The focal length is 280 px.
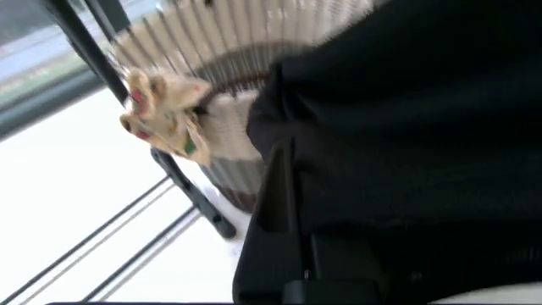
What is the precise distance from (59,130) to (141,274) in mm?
689

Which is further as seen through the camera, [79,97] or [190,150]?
[79,97]

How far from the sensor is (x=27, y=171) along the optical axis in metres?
0.934

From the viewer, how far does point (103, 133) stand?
3.328 ft

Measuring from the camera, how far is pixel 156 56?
0.601 m

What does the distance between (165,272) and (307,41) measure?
675 mm

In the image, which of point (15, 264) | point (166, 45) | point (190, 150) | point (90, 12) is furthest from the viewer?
point (90, 12)

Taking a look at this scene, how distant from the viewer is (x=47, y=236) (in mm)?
788

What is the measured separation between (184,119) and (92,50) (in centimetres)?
20.3

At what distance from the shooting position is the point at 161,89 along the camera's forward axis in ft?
1.098

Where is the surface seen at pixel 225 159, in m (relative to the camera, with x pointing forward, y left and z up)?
(0.515, 0.075, -0.009)

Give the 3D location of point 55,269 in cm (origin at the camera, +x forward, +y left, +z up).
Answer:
(72.7, 55.1, -30.1)

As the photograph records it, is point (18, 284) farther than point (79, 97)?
No

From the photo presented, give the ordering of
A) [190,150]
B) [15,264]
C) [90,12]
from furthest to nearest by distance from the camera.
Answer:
[90,12]
[15,264]
[190,150]

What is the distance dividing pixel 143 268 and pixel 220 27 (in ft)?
2.060

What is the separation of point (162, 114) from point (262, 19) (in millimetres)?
411

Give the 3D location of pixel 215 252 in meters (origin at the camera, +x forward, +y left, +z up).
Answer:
(0.728, 0.133, -0.257)

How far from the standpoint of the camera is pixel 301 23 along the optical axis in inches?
25.47

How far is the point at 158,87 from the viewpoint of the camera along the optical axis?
1.092 ft

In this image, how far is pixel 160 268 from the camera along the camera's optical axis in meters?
0.714

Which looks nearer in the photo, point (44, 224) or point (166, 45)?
point (166, 45)

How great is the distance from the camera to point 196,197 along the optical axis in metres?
0.791

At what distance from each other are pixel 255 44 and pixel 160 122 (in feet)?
1.330
